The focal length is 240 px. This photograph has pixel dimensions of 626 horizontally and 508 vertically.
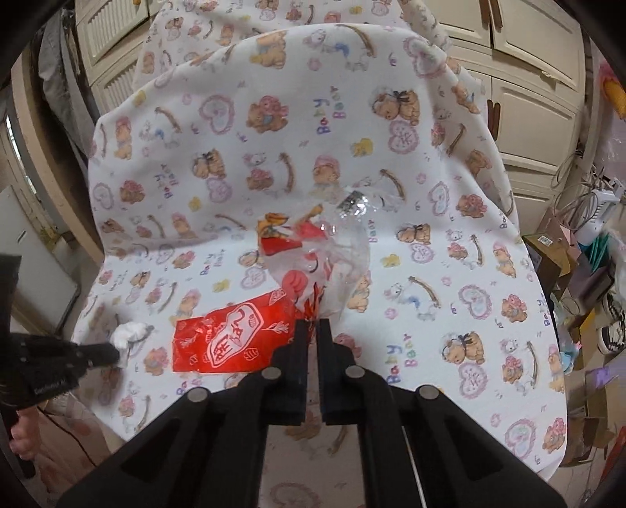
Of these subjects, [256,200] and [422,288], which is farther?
[256,200]

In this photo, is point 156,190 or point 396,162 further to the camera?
point 156,190

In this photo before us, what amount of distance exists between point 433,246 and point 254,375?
8.41 inches

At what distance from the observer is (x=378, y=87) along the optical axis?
13.3 cm

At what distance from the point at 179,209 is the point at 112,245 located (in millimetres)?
163

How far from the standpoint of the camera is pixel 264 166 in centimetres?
18.8

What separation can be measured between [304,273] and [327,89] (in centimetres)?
13.4

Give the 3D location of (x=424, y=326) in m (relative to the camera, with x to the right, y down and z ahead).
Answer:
(0.089, 0.049, 0.169)

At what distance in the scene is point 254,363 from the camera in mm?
141

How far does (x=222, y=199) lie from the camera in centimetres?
21.2

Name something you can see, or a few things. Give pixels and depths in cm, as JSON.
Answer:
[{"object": "red snack wrapper", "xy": [235, 339], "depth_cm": 15.2}]

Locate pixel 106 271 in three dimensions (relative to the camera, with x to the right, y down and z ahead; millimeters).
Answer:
(-329, 13, 281)

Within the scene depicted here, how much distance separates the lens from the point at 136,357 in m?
0.18

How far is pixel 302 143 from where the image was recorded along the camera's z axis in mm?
174

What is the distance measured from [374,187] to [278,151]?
89mm

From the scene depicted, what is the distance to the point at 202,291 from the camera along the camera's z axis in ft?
0.74

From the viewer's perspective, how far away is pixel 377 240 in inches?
9.34
